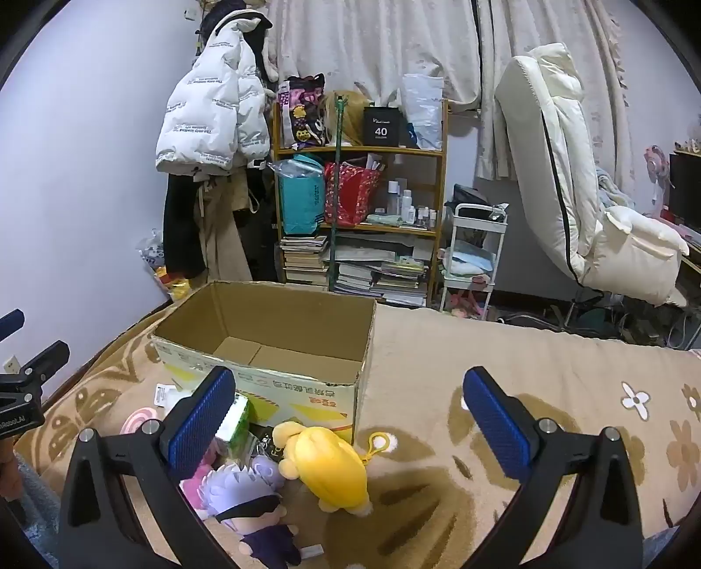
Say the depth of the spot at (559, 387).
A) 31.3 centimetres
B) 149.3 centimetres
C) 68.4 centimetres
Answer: A
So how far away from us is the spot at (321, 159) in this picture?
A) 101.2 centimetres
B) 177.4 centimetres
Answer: A
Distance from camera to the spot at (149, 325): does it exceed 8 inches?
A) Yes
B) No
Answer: A
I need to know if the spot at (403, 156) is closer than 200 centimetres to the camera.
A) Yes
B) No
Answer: A
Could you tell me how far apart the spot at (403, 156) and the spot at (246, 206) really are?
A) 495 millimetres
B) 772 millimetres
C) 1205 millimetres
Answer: B
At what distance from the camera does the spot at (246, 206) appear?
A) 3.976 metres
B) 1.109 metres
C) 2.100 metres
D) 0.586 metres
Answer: B
